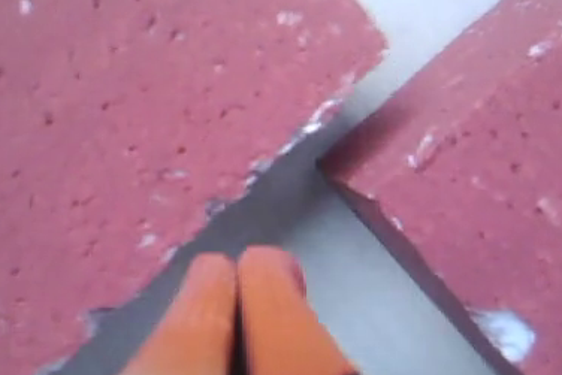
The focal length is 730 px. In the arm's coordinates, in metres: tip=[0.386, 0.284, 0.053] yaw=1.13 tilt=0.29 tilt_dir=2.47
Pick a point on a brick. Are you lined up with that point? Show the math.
Brick: pixel (53, 30)
Spot straight below the gripper: (220, 221)
Gap right in the picture ≈ -0.032 m
Gap up in the picture ≈ 0.045 m
Picture right, in the arm's axes = (cos(yaw), sin(yaw)) = (cos(1.13), sin(1.13)) = (0.427, 0.904)
Picture up, in the arm's axes = (-sin(yaw), cos(yaw)) = (-0.904, 0.427)
Move = gap right × picture right + gap up × picture up = -0.032 × (0.427, 0.904) + 0.045 × (-0.904, 0.427) = (-0.054, -0.010) m
New position = tip + move = (0.386, 0.284) + (-0.054, -0.010) = (0.332, 0.274) m
Length of the move = √((-0.054)² + (-0.010)²) = 0.055 m
Lined up (within 0.02 m)? 0.055 ≥ 0.02, so no
